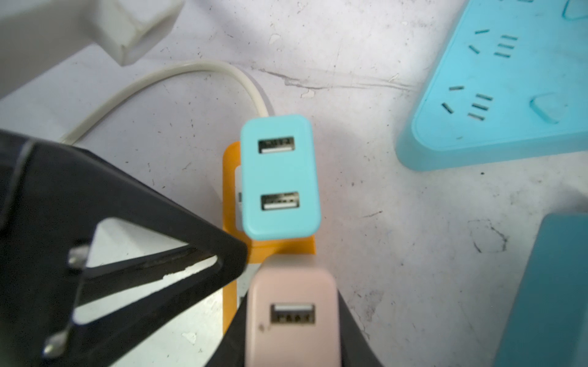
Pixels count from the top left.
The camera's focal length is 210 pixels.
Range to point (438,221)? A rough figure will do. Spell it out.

one hundred thirty-six millimetres

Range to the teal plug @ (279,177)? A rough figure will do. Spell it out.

sixty-eight millimetres

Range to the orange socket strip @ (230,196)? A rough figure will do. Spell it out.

one hundred twelve millimetres

